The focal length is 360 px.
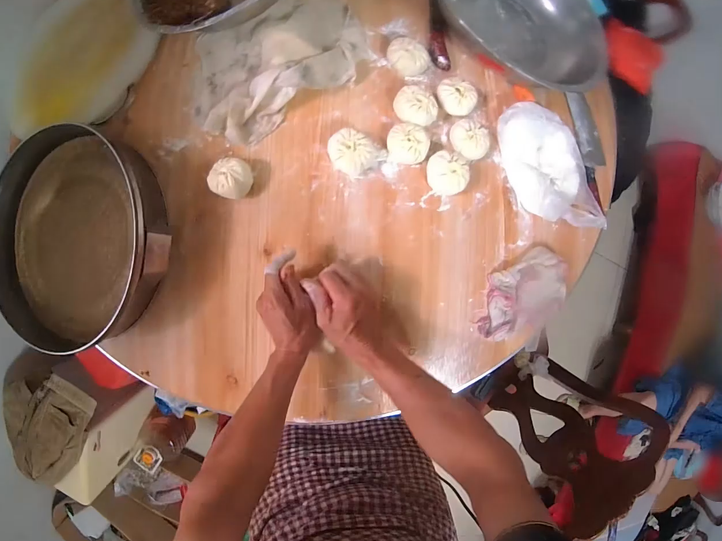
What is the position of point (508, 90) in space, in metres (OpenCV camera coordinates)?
(0.283, -0.328, 0.555)

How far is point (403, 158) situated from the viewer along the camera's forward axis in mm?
522

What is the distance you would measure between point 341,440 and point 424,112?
1.981 feet

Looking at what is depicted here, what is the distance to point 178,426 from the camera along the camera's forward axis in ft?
3.342

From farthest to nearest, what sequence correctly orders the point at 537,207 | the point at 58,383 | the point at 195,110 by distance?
1. the point at 58,383
2. the point at 537,207
3. the point at 195,110

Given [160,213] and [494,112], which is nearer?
[160,213]

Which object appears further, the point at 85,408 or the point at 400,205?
the point at 85,408

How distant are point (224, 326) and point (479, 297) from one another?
16.36 inches

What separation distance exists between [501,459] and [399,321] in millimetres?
281

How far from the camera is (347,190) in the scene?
0.538 metres

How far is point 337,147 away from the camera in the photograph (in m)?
0.499

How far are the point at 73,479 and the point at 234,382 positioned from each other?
2.251ft

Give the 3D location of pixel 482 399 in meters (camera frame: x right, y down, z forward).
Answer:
(0.350, 0.358, 0.912)

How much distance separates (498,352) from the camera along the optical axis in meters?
0.583

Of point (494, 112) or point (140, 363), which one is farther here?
point (494, 112)

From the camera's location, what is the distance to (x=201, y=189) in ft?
1.671

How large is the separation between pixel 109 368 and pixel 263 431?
0.694 m

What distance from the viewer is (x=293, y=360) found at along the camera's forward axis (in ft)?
1.471

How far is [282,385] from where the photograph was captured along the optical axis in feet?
1.410

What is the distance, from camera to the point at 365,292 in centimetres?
46.7

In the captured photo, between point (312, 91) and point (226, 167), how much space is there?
0.189 metres

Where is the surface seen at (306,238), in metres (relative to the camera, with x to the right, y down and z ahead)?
(-0.082, -0.049, 0.532)

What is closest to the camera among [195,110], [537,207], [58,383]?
[195,110]
